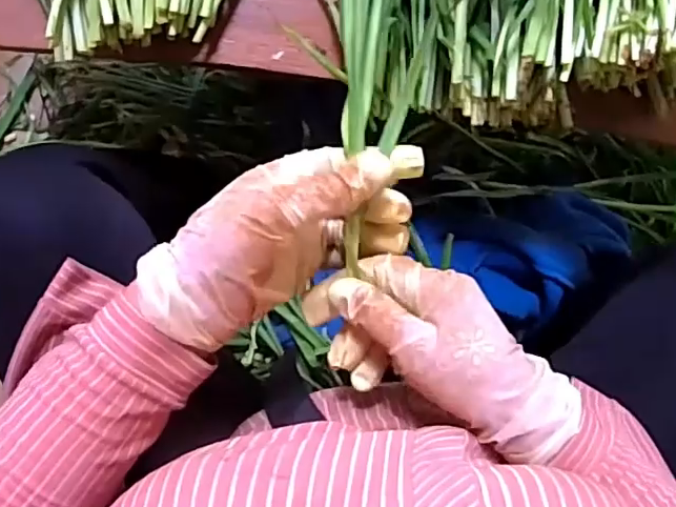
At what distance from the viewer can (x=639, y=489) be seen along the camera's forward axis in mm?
317

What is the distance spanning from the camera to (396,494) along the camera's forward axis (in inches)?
10.13

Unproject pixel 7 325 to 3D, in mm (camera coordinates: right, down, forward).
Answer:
(-197, 44, 349)

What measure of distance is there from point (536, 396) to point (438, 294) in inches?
3.02

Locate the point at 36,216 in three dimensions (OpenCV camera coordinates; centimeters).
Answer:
(-18.4, -2.2, 36.4)

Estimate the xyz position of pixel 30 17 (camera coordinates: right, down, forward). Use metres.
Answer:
(-0.246, -0.189, 0.451)

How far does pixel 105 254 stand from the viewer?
386 millimetres

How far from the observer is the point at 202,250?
0.309 m

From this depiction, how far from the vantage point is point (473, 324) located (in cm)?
32.9

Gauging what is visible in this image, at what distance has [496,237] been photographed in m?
0.553

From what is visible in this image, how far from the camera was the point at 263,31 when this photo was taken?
0.471 meters

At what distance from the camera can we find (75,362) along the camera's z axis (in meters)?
0.304

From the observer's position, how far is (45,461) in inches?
11.50
